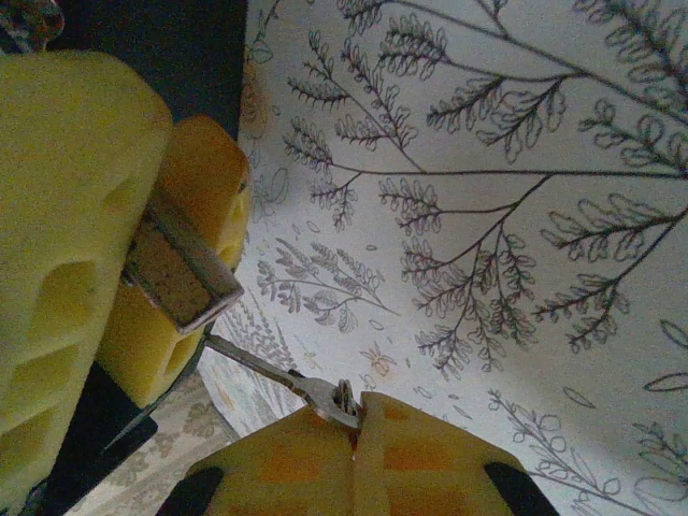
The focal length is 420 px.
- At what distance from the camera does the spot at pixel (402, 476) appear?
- 6.2 cm
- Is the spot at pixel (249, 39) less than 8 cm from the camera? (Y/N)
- N
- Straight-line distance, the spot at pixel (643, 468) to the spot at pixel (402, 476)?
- 4.4 cm
